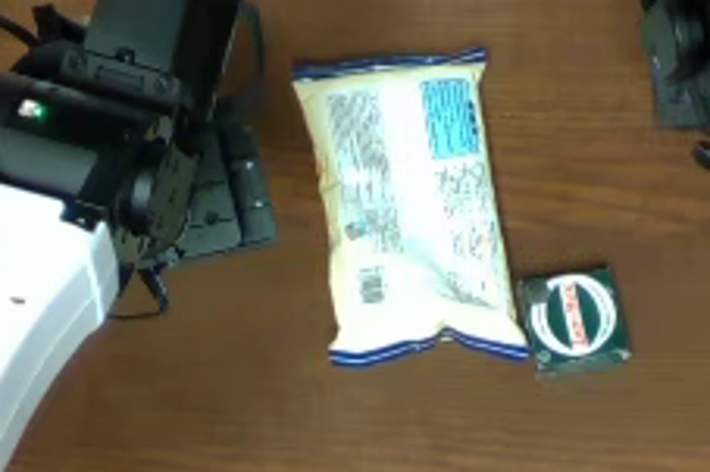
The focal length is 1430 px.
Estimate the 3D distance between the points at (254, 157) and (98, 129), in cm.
21.7
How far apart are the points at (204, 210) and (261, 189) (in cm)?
3.7
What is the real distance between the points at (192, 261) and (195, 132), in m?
0.064
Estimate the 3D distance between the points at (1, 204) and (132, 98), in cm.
9.8
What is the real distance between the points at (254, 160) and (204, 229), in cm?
5.2
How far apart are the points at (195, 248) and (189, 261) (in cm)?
0.7
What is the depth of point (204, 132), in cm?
71.2
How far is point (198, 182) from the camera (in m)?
0.712
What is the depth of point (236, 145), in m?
0.741
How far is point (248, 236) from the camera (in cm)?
73.6
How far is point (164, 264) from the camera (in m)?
0.710
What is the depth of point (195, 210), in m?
0.712
